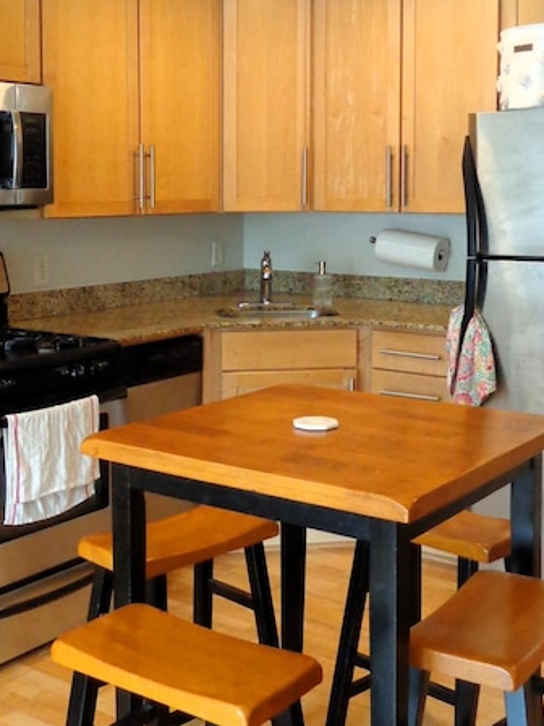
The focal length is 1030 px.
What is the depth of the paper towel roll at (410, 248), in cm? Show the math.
Edges: (371, 243), (449, 257)
Actual span: about 32.7 cm
Span in pixels = sqrt((449 - 371)^2 + (257 - 243)^2) = 79 px
Depth = focal length * actual span / span in pixels = 1030 * 32.7 / 79 = 426.3 cm
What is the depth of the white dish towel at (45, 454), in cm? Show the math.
Edges: (51, 407), (51, 520)
Actual span: about 32.9 cm
Span in pixels = 520 - 407 = 113 px
Depth = focal length * actual span / span in pixels = 1030 * 32.9 / 113 = 299.9 cm
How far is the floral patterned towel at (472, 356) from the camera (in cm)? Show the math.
Edges: (476, 309), (476, 407)
Actual span: about 32.7 cm
Span in pixels = 407 - 309 = 98 px
Depth = focal length * actual span / span in pixels = 1030 * 32.7 / 98 = 343.7 cm
